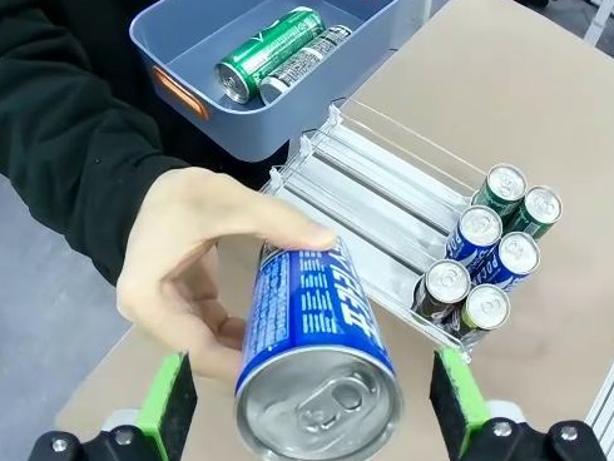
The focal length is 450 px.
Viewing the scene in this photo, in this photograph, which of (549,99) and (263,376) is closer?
(263,376)

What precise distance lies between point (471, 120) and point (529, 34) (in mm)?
305

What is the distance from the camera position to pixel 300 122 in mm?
446

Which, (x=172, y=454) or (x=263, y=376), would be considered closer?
(x=172, y=454)

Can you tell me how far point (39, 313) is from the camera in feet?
5.09

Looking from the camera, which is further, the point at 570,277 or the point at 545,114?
the point at 545,114

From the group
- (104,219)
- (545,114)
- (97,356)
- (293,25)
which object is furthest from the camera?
(97,356)

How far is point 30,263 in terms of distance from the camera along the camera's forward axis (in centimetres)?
163.8

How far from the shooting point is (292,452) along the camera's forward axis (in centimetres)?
15.5

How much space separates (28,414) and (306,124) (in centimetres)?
161.9

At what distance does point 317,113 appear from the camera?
0.46 metres

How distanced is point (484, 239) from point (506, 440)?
1.383 feet

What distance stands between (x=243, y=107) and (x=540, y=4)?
8.130 feet

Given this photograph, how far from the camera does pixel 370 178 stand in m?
0.68

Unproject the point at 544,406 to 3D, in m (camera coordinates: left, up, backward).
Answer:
(-0.326, -0.245, -0.529)

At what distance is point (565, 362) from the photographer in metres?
0.55

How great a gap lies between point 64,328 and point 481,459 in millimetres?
1763

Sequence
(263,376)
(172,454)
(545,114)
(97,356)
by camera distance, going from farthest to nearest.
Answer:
(97,356)
(545,114)
(263,376)
(172,454)

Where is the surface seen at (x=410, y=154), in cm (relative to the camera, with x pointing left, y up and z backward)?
(-16.5, 12.1, -69.9)

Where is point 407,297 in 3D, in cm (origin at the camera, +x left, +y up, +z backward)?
(-13.8, -9.2, -60.3)

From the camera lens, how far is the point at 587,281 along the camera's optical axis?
594 mm

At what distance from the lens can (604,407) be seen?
0.63 m

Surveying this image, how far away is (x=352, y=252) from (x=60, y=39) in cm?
46.1
